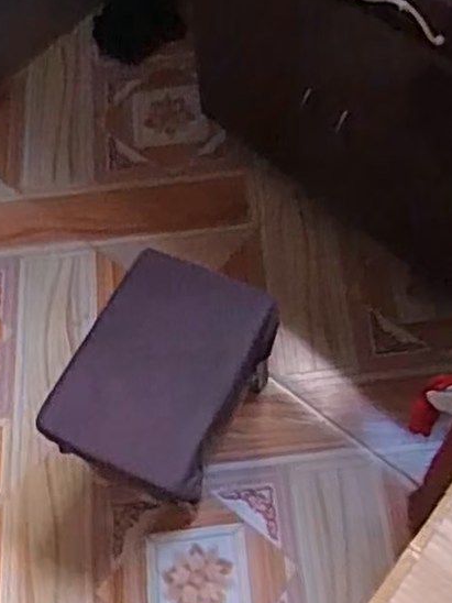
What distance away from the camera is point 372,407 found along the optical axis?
4.060 feet

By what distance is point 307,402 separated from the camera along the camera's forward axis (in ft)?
4.07

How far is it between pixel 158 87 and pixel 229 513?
81.7 cm

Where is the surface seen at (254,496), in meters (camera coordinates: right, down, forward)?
(0.043, 0.289, 1.176)

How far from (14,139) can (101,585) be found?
83.1cm

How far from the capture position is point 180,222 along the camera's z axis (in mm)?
1407

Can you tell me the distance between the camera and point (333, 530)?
1.14 m

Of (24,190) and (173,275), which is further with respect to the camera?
(24,190)

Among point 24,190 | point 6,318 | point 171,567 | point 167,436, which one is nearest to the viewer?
point 167,436

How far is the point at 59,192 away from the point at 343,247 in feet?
1.78

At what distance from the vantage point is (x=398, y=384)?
48.96 inches

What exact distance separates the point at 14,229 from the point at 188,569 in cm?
68.6

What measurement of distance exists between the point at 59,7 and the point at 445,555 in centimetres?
156.4

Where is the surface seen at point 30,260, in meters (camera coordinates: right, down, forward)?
(-0.344, -0.073, 1.406)

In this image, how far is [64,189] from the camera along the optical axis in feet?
4.89

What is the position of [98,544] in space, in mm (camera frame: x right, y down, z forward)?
(-185, 354, 1173)

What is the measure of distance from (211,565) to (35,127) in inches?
34.29

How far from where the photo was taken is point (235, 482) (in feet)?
3.90

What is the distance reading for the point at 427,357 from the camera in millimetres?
1250

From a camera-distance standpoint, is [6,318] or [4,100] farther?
[4,100]

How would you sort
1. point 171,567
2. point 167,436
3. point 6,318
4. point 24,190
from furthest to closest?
1. point 24,190
2. point 6,318
3. point 171,567
4. point 167,436

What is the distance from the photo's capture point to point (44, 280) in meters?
1.39
